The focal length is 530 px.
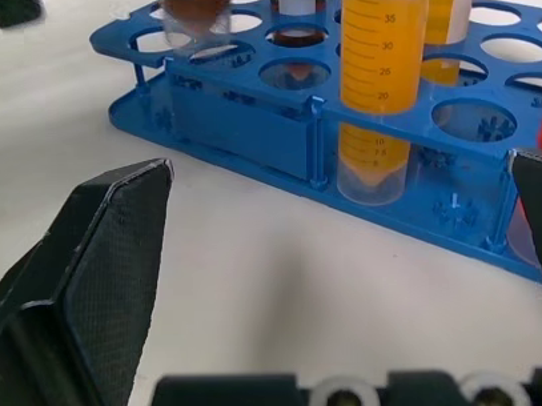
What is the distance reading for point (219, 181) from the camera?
22.2 centimetres

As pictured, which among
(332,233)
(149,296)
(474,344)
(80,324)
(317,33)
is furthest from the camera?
(317,33)

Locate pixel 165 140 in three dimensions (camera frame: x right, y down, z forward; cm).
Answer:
(-4.7, -2.8, 24.0)

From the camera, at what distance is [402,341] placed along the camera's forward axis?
0.524 ft

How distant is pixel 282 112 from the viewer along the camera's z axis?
0.203 metres

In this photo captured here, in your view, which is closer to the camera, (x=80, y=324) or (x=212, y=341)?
(x=80, y=324)

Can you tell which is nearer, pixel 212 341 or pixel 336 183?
pixel 212 341

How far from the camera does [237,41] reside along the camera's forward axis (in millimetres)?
232

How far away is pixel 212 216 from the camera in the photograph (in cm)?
20.7

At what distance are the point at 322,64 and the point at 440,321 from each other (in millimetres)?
111

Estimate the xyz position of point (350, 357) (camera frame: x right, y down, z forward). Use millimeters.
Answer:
(24, 45, 157)

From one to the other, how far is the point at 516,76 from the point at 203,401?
193mm

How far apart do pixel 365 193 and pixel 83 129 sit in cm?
14.0

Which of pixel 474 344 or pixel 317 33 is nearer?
pixel 474 344

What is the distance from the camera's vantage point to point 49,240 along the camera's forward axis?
0.071 metres

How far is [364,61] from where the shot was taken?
16.9 centimetres

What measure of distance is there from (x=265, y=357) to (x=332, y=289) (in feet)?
0.108

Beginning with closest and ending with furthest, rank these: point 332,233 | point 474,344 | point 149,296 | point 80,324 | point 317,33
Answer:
1. point 80,324
2. point 149,296
3. point 474,344
4. point 332,233
5. point 317,33

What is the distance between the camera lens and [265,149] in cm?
21.1

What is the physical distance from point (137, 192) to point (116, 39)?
0.171 m

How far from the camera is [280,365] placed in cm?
15.5

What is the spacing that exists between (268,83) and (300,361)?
0.348ft

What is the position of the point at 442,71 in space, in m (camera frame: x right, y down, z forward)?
(0.075, -0.057, 0.223)
